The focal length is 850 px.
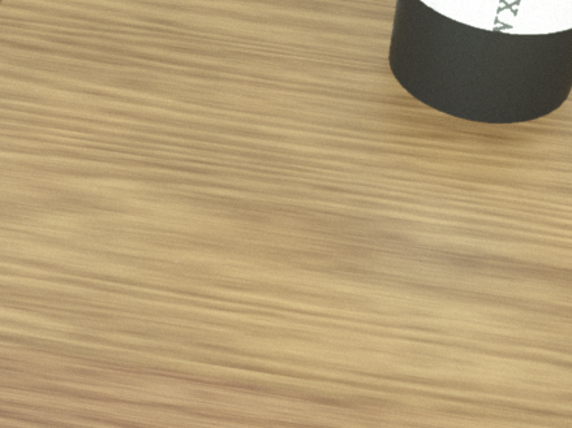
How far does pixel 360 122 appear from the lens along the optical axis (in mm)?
316

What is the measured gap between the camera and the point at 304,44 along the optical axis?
1.152 feet

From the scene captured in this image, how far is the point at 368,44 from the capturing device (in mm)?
353

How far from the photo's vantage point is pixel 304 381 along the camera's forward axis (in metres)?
0.234

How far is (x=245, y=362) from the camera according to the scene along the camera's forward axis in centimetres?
23.8

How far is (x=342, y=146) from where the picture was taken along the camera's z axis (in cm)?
30.6
